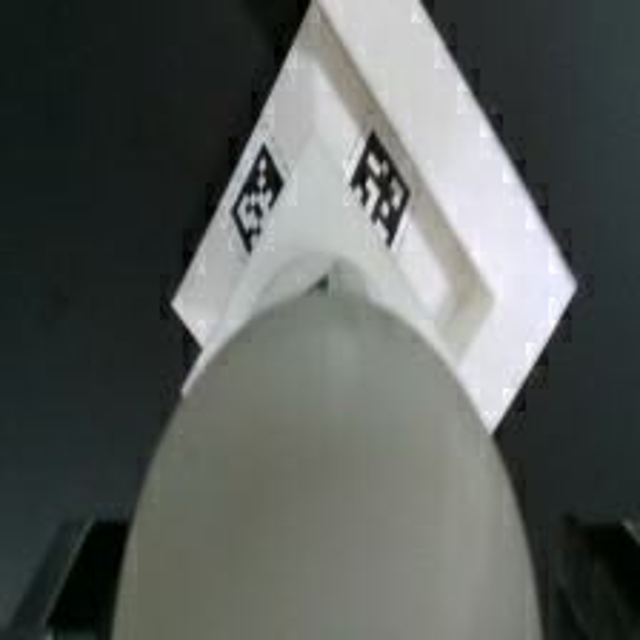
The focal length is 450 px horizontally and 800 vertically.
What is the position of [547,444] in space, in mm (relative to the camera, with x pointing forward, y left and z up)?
(202, -99, -33)

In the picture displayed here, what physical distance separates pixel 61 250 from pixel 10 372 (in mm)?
41

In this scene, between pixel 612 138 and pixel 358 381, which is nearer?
pixel 358 381

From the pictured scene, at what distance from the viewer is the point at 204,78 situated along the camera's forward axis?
17.8 cm

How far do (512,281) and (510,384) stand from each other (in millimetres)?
22

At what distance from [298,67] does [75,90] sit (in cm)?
8.9

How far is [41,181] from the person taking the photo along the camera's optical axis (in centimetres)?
18.4

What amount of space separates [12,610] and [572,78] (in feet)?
0.924

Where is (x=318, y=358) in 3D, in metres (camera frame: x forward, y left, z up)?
(0.071, 0.001, -0.004)

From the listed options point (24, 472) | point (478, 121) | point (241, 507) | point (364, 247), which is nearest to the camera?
point (241, 507)

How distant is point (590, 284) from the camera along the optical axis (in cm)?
19.1

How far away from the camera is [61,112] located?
179 mm

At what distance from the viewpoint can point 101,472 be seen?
0.669ft

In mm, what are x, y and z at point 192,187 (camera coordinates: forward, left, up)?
(184, 54, 29)

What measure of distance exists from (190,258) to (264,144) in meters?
0.044

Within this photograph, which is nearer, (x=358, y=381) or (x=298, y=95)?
(x=358, y=381)

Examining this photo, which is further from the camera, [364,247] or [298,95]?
[298,95]

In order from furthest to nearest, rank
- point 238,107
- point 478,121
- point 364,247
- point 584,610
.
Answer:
1. point 238,107
2. point 478,121
3. point 364,247
4. point 584,610

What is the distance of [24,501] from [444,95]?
0.674ft

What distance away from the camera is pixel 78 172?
18.3 cm

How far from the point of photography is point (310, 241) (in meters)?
0.126

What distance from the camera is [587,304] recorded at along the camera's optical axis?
192 mm

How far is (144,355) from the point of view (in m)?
0.195
